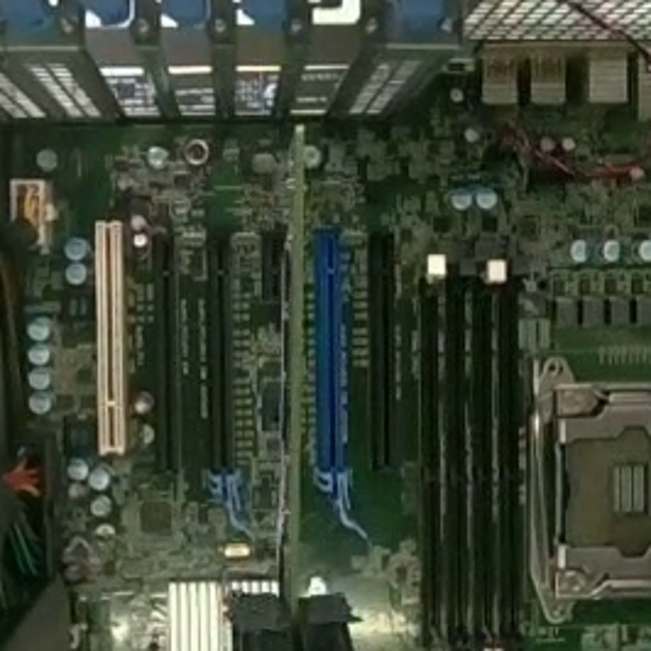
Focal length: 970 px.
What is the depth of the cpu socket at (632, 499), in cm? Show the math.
Physical span ≈ 8.3 cm
Edges: (632, 383), (632, 598)
Span in the image = 598 - 383 = 215 px
Depth = focal length * physical span / span in the image = 970 * 8.3 / 215 = 37.4 cm
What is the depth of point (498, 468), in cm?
37.0
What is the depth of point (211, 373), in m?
0.37
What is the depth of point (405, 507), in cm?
37.1
